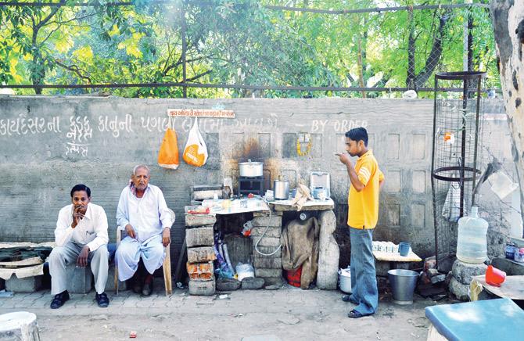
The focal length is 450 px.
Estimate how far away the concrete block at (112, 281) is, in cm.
589.5
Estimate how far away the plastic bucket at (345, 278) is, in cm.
581.6
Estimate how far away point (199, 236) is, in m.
5.79
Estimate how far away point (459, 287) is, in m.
5.48
